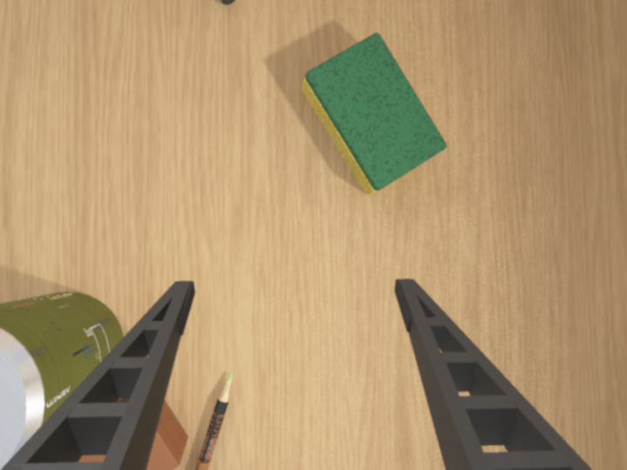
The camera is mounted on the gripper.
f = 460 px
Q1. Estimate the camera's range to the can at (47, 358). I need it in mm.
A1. Approximately 180 millimeters.

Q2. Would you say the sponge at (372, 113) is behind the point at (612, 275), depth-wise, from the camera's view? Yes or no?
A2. No.

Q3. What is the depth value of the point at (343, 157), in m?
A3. Approximately 0.308 meters.

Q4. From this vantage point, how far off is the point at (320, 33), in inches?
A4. Approximately 12.3 inches.

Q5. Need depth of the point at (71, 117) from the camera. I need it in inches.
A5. Approximately 11.3 inches.

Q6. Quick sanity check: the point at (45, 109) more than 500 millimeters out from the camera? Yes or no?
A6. No.

